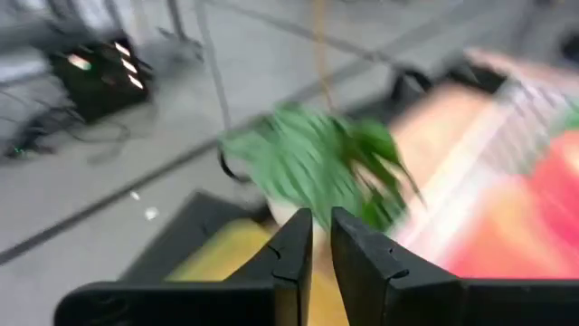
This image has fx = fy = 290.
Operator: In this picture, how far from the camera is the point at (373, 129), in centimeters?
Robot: roughly 26.8 cm
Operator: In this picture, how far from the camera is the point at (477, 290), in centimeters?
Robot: roughly 3.5 cm
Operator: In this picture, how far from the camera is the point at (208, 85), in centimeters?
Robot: roughly 232.4 cm
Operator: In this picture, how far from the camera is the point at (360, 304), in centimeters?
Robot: roughly 7.4 cm
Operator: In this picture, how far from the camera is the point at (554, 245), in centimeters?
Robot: roughly 14.2 cm
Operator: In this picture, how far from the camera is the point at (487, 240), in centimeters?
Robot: roughly 16.7 cm
